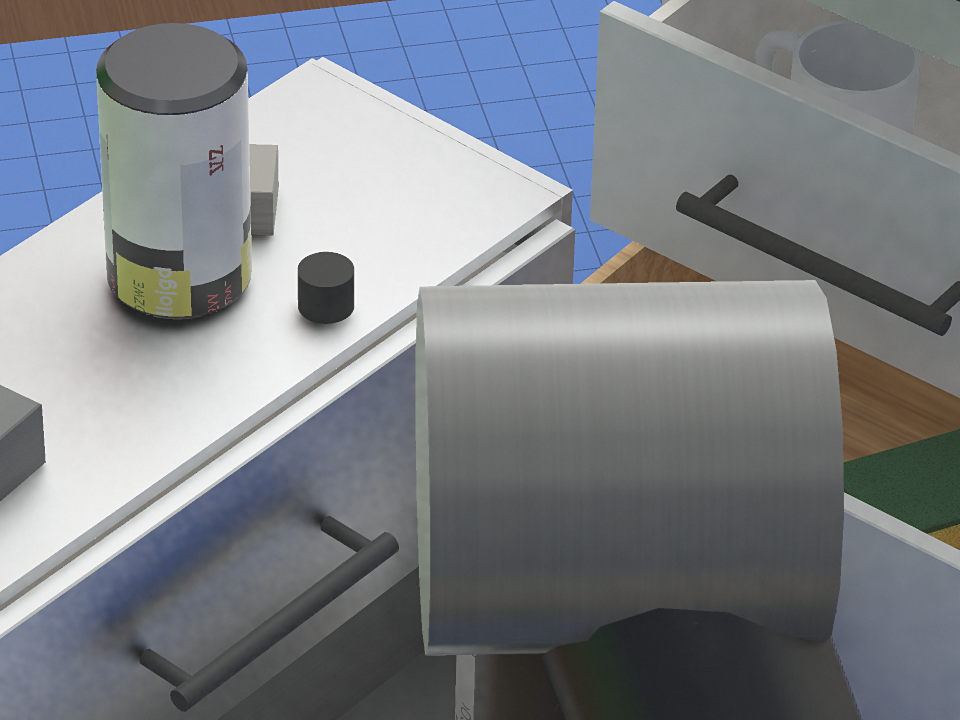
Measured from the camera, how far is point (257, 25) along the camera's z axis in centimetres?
251.9

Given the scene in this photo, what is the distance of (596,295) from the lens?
3.838ft

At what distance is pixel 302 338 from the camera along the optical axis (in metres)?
1.789

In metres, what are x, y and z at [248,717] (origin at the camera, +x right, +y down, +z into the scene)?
(-0.114, 0.176, 1.961)

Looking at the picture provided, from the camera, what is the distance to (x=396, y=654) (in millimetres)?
2049

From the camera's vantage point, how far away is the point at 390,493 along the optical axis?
1.847 metres

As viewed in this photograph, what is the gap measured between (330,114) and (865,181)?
27.0 cm

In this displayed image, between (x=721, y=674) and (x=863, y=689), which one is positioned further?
(x=863, y=689)

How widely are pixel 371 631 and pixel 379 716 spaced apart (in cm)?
4.7

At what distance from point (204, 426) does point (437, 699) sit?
1.144 ft

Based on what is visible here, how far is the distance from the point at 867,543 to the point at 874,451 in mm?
243

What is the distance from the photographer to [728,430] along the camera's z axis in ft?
3.722

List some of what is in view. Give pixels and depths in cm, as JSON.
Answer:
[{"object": "cylinder", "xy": [326, 287], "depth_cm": 178.4}]

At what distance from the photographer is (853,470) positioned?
2130 millimetres

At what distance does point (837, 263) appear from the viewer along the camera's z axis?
6.485 ft

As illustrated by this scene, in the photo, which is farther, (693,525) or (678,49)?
(678,49)

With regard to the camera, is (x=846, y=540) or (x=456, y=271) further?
(x=846, y=540)

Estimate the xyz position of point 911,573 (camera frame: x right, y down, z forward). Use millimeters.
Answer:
(211, 105, 1954)
